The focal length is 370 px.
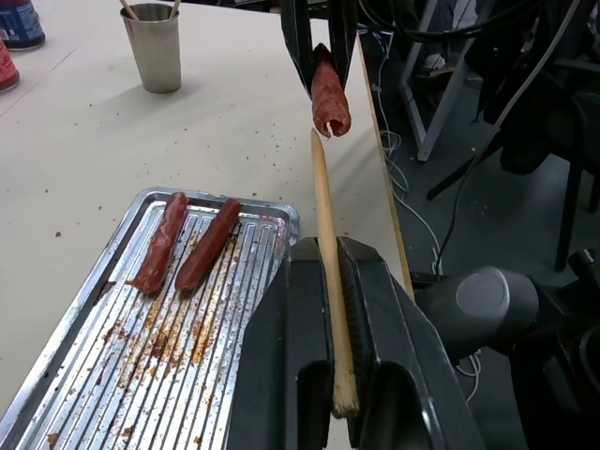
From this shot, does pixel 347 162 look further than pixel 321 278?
Yes

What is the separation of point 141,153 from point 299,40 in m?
0.26

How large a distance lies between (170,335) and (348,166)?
0.25 m

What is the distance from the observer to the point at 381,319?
0.07 m

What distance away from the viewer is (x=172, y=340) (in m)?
0.23

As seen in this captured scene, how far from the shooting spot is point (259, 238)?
298 millimetres

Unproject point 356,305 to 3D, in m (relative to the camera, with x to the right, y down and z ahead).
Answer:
(0.011, 0.015, 0.069)

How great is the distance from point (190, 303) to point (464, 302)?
312mm

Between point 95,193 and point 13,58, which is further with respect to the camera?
point 13,58

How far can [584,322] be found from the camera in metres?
0.33

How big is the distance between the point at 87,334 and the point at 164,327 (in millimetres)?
47

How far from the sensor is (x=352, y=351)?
0.07 meters

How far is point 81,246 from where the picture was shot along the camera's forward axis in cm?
28.9

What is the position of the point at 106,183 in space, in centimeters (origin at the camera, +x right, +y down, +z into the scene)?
(-17.8, -4.0, 34.1)

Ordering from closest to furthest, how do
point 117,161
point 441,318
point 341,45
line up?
point 341,45, point 117,161, point 441,318

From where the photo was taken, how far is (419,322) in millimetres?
66

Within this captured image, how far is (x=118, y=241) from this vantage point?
0.913 feet

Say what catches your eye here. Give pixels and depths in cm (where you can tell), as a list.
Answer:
- wooden skewer (331, 281)
- cup (156, 49): 41.6 cm
